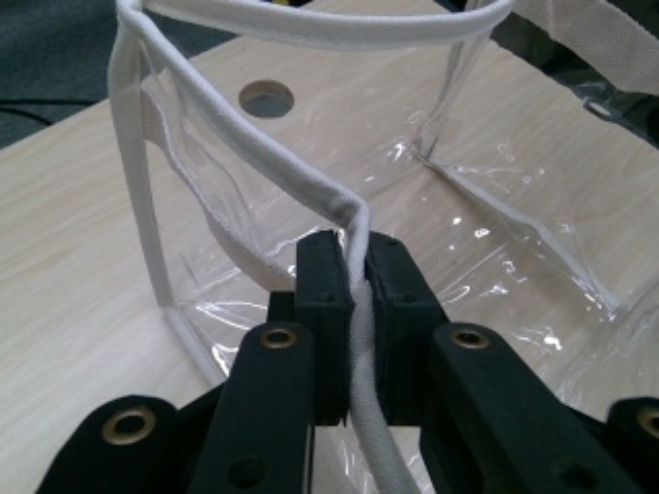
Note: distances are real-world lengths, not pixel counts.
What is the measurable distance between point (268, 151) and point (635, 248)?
37.5cm

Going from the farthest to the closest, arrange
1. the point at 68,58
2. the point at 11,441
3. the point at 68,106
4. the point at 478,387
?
the point at 68,58
the point at 68,106
the point at 11,441
the point at 478,387

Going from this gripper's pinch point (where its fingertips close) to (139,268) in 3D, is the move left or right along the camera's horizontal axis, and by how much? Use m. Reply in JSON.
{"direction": "left", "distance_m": 0.137}

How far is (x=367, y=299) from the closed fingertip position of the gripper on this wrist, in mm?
24

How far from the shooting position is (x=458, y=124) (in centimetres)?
41.4

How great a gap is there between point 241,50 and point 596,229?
35.5 centimetres

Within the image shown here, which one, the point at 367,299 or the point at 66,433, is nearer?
the point at 367,299

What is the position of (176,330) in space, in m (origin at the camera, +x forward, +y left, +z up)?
(0.288, 0.101, -0.055)

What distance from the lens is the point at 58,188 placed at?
32.8 cm

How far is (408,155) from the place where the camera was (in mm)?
388

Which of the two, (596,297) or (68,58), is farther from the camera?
(68,58)

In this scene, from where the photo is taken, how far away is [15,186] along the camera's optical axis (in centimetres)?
32.5

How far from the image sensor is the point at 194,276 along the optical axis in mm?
308

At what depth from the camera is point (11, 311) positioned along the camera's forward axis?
28.0 centimetres

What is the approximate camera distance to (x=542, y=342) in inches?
12.48

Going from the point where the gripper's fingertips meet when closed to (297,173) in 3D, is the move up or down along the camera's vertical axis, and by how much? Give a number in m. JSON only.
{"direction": "up", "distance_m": 0.024}

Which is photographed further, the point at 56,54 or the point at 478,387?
the point at 56,54

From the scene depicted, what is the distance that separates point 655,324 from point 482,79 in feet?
0.868

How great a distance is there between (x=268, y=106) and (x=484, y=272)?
0.236 meters

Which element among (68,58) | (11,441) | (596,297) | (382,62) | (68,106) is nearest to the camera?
(11,441)

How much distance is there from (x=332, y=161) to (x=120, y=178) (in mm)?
169

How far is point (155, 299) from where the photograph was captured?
0.971 feet

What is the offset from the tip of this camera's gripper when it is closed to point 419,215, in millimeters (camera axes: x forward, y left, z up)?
(244, -66, 33)

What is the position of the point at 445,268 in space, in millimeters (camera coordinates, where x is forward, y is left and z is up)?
(337, -86, -16)

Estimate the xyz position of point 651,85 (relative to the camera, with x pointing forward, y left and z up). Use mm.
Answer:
(203, -142, 71)

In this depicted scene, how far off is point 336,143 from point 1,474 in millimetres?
321

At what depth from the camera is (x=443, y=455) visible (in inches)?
2.89
